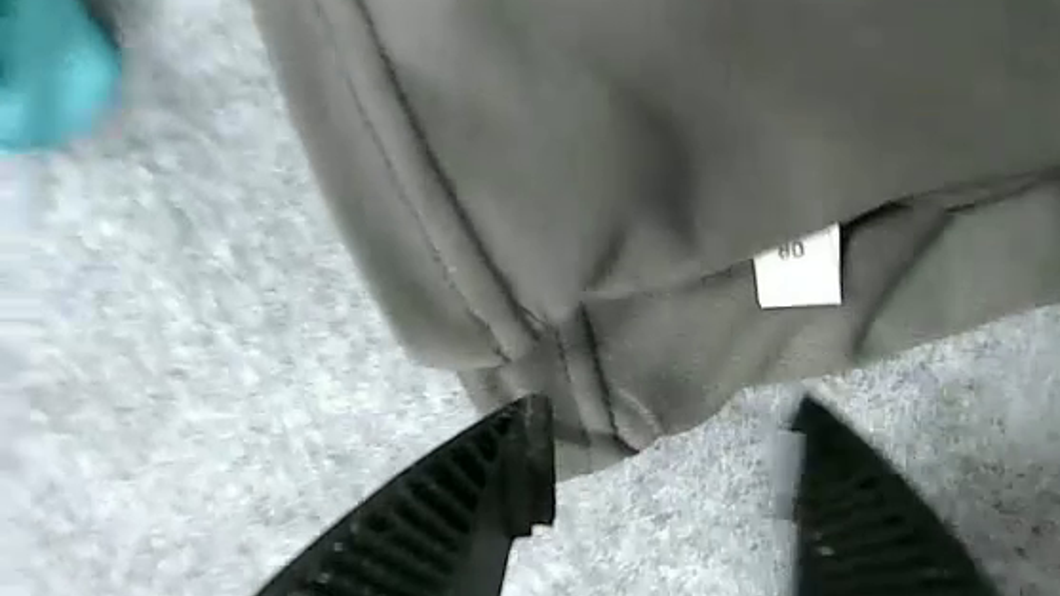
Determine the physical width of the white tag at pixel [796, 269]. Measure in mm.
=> 17 mm
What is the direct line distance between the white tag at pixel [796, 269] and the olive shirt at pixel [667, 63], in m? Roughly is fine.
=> 0.05 m
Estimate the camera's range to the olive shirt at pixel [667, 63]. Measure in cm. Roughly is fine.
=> 16 cm
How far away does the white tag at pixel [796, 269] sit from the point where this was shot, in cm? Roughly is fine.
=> 17 cm
